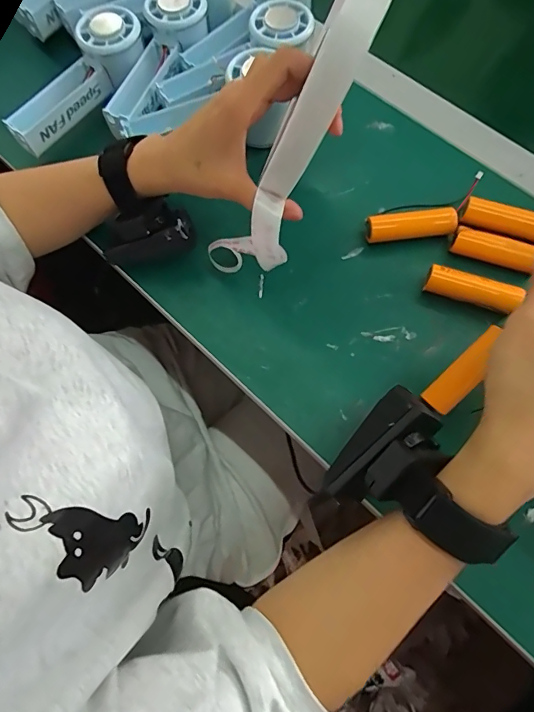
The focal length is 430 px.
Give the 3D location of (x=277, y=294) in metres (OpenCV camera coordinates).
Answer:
(0.009, -0.051, 0.357)

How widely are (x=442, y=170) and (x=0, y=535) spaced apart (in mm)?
412

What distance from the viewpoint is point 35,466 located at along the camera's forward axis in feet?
0.68

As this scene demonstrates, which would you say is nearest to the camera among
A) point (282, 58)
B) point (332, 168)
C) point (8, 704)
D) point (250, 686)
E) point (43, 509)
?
point (8, 704)

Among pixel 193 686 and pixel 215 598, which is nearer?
pixel 193 686

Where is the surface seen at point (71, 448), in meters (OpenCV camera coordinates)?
(-0.103, 0.048, 0.227)

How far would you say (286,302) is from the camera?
13.99 inches

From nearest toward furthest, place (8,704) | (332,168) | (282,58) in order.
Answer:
(8,704), (282,58), (332,168)

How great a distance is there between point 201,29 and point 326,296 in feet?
0.94

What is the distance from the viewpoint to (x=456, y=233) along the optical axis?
1.152 feet

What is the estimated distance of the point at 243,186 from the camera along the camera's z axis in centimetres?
28.2

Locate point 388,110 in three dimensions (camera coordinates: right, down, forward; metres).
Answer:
(0.118, -0.237, 0.409)

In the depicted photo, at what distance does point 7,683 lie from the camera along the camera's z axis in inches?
6.07

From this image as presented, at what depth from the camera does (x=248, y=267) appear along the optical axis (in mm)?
361

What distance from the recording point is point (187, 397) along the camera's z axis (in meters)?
0.49

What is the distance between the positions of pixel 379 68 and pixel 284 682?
516 millimetres

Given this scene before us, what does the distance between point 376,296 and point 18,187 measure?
30.9 centimetres

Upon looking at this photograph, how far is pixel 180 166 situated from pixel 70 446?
0.625 ft

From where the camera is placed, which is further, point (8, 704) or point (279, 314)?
point (279, 314)

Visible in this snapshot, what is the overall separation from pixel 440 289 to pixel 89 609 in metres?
0.31

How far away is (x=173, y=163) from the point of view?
28.7 centimetres

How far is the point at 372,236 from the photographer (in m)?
0.36

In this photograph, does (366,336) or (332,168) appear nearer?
(366,336)
